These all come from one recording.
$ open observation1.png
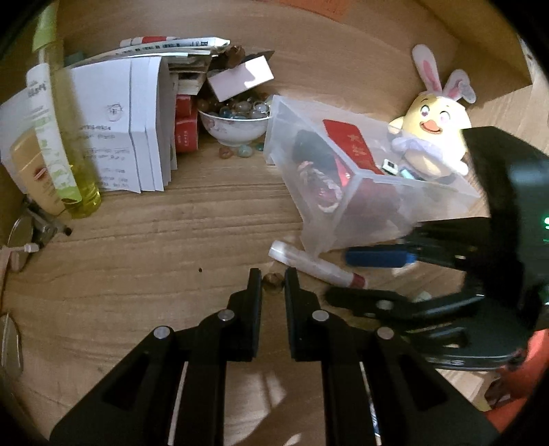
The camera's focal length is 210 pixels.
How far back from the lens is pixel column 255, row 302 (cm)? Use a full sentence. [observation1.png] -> Pixel column 255, row 302 lies at roughly 8.9 centimeters from the camera.
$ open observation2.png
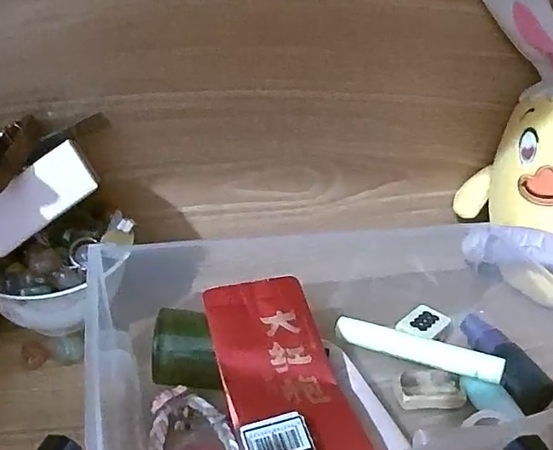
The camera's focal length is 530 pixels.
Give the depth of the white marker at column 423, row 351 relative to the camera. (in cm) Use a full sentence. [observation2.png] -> The estimated depth of the white marker at column 423, row 351 from the camera is 29.2 centimeters.
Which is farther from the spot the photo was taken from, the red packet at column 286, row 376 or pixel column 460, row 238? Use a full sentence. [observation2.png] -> Measured from the camera, the farther of the red packet at column 286, row 376 and pixel column 460, row 238 is pixel column 460, row 238.
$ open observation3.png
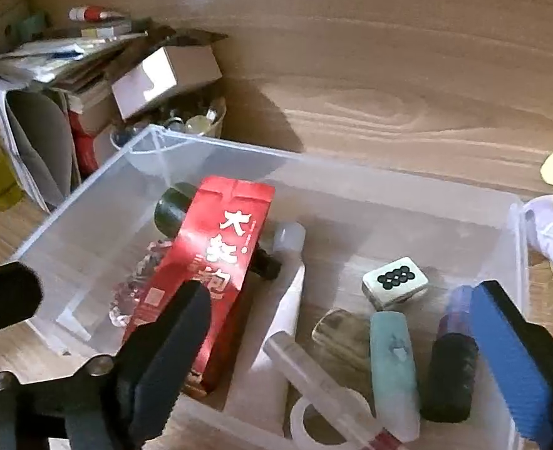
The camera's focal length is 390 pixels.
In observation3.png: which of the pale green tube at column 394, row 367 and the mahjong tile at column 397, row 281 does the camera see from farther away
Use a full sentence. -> Depth comparison of the pale green tube at column 394, row 367 and the mahjong tile at column 397, row 281: the farther is the mahjong tile.
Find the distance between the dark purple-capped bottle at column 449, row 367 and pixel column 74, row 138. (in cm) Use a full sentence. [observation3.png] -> distance from the dark purple-capped bottle at column 449, row 367 to pixel column 74, row 138 is roughly 35.4 centimeters
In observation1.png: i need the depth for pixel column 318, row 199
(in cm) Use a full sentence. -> The scene depth at pixel column 318, row 199 is 14.6 centimeters.
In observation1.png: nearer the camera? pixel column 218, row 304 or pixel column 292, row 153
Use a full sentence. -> Comparing pixel column 218, row 304 and pixel column 292, row 153, the smaller distance from the camera belongs to pixel column 218, row 304.
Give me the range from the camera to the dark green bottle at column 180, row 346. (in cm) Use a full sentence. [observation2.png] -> The range from the camera to the dark green bottle at column 180, row 346 is 25.9 centimeters.
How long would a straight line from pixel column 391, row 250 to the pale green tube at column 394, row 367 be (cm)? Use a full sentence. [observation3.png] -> distance from pixel column 391, row 250 to the pale green tube at column 394, row 367 is roughly 9.6 centimeters
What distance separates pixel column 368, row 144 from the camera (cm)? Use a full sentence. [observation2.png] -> Relative to the camera, pixel column 368, row 144 sits at a depth of 41.0 centimeters.
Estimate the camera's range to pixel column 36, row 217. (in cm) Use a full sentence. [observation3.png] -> Pixel column 36, row 217 sits 33.5 centimeters from the camera.
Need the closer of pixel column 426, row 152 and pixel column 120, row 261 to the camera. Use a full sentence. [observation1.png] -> Of the two, pixel column 426, row 152 and pixel column 120, row 261, the one nearest the camera is pixel column 120, row 261.
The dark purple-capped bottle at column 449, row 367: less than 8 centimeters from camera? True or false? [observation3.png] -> False
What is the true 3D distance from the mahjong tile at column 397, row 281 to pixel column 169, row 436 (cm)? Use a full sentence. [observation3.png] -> A straight line from the mahjong tile at column 397, row 281 to pixel column 169, row 436 would be 16.2 centimeters long.
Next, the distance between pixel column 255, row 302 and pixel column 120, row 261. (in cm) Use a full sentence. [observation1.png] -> The direct distance between pixel column 255, row 302 and pixel column 120, row 261 works out to 12.6 centimeters.
